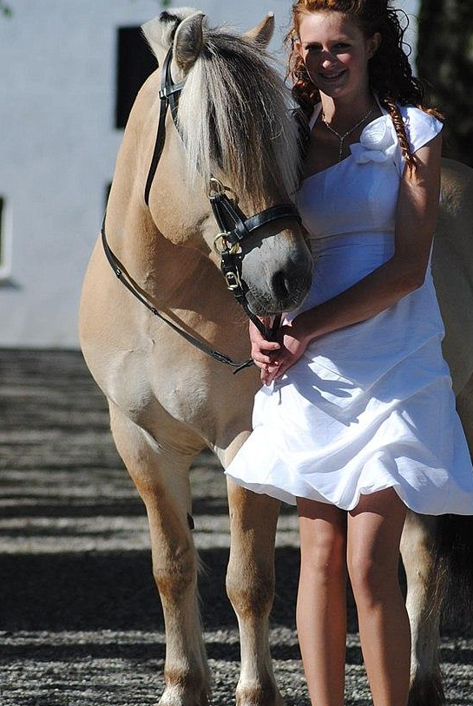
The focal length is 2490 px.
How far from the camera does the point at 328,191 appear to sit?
6.46 meters

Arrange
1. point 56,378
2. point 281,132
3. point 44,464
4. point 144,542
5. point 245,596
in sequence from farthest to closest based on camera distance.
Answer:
1. point 56,378
2. point 44,464
3. point 144,542
4. point 245,596
5. point 281,132

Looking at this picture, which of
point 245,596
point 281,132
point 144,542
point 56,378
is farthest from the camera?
point 56,378

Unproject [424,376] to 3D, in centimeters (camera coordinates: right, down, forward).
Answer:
(48, 6, 638)

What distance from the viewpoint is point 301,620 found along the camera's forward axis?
21.7 feet

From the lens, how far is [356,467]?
6.31 meters

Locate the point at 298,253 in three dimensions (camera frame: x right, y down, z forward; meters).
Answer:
(0.15, -0.24, 6.07)

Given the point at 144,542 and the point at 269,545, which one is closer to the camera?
the point at 269,545

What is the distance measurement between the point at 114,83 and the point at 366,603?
44.2 metres

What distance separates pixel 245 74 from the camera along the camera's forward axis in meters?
6.41

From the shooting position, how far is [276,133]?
6.32m

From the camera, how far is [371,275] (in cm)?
634

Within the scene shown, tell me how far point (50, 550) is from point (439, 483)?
9.22m

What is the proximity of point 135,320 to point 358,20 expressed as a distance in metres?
1.49

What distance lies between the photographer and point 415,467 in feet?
20.4

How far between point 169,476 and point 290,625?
3.75 m

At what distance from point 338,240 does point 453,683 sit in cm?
352

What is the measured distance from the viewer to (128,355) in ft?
25.0

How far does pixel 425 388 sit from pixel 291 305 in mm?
507

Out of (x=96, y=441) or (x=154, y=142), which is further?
(x=96, y=441)

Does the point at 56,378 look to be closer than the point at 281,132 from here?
No

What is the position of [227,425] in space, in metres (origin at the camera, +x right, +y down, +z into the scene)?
(-0.03, 0.22, 7.52)

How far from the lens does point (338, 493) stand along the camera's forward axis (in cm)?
633
